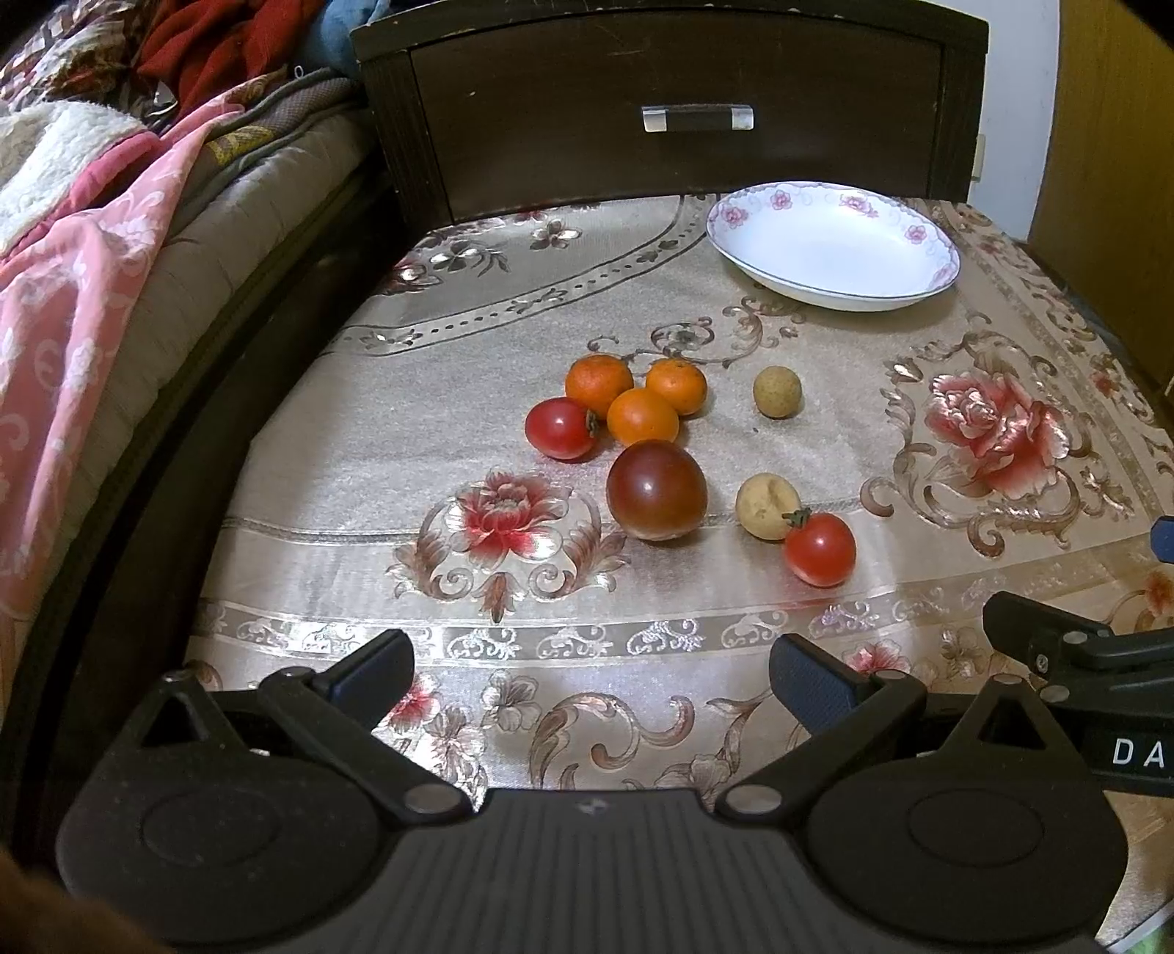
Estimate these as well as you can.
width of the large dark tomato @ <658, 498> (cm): 3.9
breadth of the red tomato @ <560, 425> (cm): 3.4
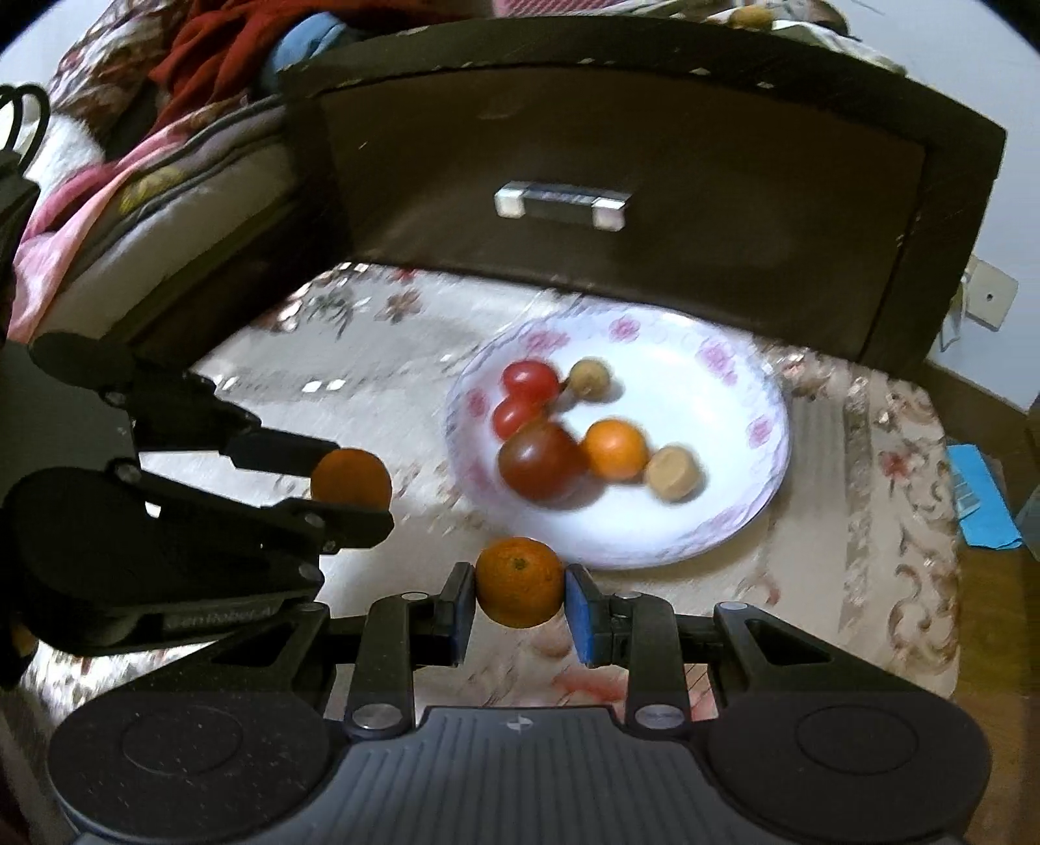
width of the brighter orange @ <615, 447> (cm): 2.9
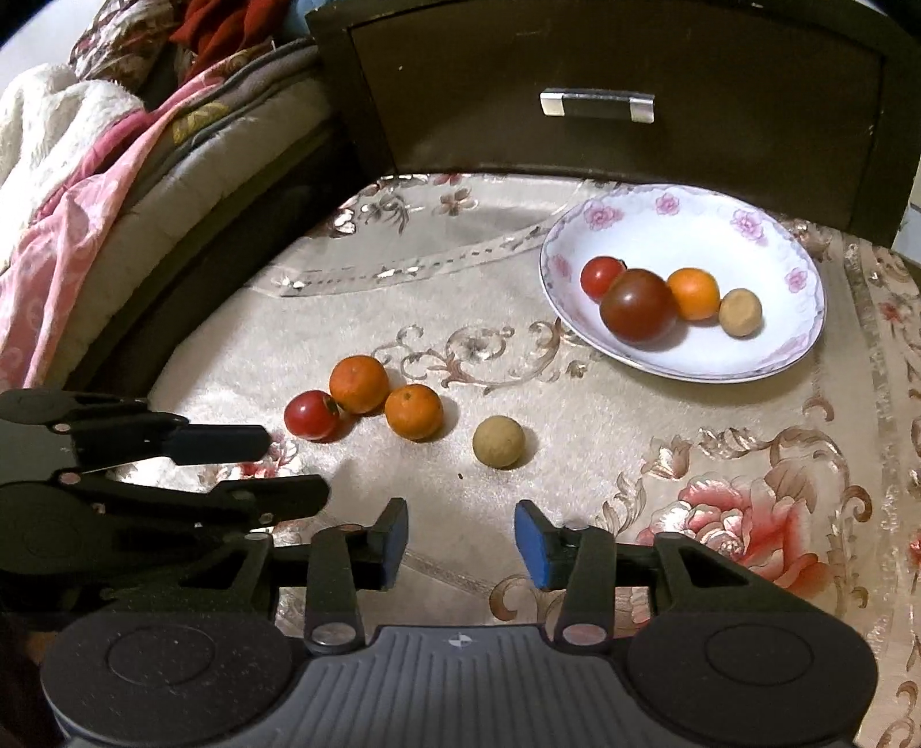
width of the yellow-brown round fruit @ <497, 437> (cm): 2.5
